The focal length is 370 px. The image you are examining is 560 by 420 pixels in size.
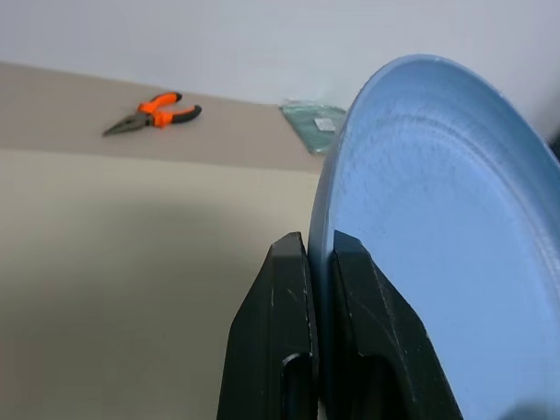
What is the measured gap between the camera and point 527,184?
0.652ft

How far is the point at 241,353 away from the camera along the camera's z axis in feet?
0.20

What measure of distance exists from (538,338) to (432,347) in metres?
0.16

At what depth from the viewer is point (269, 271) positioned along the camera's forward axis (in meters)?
0.07

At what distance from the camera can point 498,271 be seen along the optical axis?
0.17m

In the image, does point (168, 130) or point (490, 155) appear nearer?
point (490, 155)

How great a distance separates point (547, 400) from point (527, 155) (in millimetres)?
122

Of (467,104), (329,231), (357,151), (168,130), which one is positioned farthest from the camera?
(168,130)

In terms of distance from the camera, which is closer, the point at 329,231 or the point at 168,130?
the point at 329,231

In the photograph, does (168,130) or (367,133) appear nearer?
(367,133)

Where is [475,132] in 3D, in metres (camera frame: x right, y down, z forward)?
(0.100, -0.040, 0.185)

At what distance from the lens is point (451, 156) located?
174mm

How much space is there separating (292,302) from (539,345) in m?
0.17

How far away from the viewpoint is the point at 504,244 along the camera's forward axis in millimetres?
185

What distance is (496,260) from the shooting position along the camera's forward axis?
0.580ft

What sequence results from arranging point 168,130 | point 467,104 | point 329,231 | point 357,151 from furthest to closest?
point 168,130
point 467,104
point 357,151
point 329,231

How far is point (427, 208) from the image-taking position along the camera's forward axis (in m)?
0.15

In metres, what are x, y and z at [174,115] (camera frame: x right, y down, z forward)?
(-0.145, -0.130, 0.498)

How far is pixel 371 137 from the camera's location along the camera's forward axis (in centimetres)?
13.7

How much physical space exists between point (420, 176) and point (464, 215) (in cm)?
3.5

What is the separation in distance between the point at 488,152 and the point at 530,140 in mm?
25

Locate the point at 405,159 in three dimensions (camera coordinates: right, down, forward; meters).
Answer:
(0.052, -0.021, 0.151)

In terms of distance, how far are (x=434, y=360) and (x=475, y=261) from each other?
0.399ft
